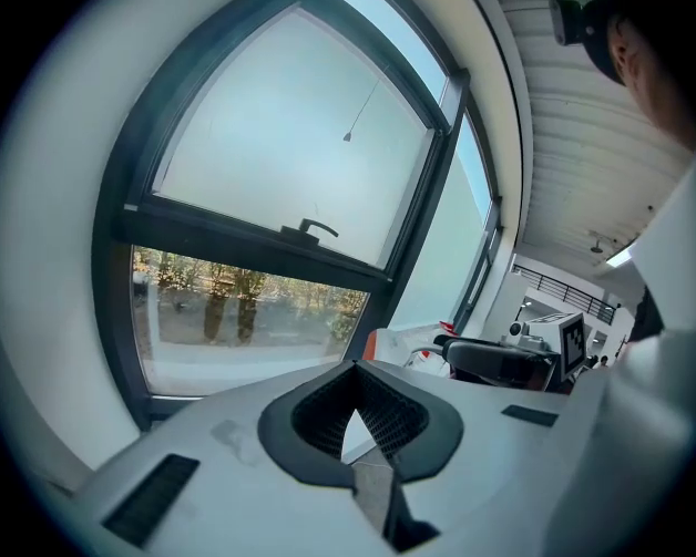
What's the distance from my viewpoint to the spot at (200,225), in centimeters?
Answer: 27.7 centimeters
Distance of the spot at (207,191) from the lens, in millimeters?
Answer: 294 millimeters
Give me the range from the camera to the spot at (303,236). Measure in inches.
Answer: 18.0 inches
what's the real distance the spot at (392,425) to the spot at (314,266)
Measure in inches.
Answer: 17.7 inches
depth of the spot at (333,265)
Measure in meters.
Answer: 0.522 meters
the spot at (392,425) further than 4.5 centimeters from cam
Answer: yes
